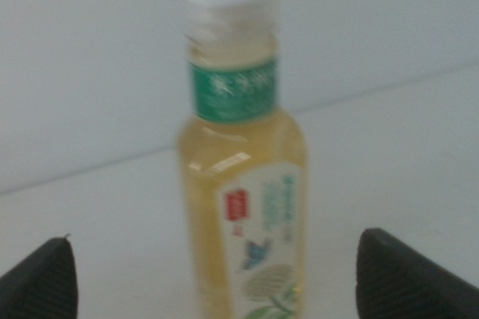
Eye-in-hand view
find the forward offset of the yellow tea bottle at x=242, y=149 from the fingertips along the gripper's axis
3.4 inches.
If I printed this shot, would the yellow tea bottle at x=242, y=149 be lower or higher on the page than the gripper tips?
Higher.
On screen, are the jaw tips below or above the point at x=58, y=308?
Above.
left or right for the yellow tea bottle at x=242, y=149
Right.
